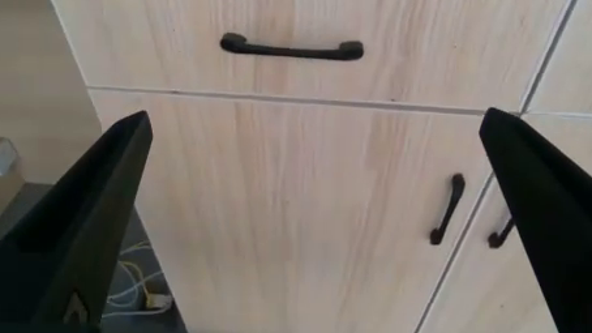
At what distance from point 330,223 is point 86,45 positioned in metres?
0.379

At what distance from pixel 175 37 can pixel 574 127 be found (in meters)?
0.416

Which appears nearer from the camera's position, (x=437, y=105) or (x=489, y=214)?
(x=437, y=105)

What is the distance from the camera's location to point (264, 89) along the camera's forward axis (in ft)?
1.412

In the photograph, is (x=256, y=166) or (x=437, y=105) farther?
(x=256, y=166)

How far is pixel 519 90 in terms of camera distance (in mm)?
417

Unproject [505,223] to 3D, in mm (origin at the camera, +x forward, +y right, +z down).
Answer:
(567, 273, 75)

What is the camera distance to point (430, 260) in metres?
0.660

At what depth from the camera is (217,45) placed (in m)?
0.395

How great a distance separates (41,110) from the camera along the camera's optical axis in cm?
110.6

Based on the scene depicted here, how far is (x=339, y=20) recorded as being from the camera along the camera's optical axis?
367 mm

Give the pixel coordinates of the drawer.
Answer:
(290, 47)

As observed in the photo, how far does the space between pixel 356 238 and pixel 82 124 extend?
34.08 inches

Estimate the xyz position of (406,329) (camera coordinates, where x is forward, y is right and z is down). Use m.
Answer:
(0.862, 0.216, 0.321)

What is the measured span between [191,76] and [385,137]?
0.218 metres

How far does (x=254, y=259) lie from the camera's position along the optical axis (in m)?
0.693

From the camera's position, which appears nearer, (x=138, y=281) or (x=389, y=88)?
(x=389, y=88)

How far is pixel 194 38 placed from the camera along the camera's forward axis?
392mm
